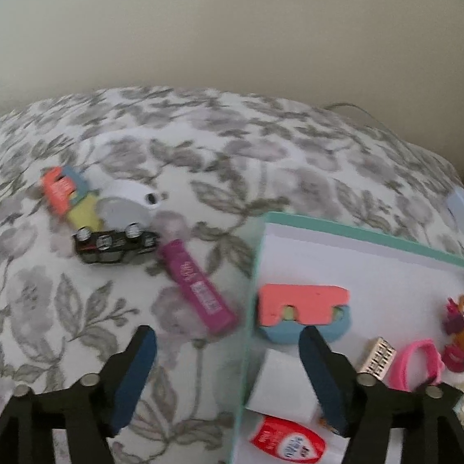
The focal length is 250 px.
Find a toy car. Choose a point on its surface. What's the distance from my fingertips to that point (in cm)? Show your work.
Where the fingertips would meet: pixel (225, 330), depth ~ 13.1 cm
Toy car: pixel (116, 243), depth ~ 17.6 cm
Forward = object depth - fingertip depth = 17.6 - 13.1 = 4.5 cm
Right of the fingertips ~ -8.1 cm
Down from the fingertips ~ -5.1 cm
Distance = sqrt(forward**2 + right**2 + down**2) = sqrt(4.5**2 + (-8.1)**2 + (-5.1)**2) = 10.6 cm
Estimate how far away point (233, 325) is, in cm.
18.3
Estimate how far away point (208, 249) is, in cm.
20.9
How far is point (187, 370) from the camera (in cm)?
16.7
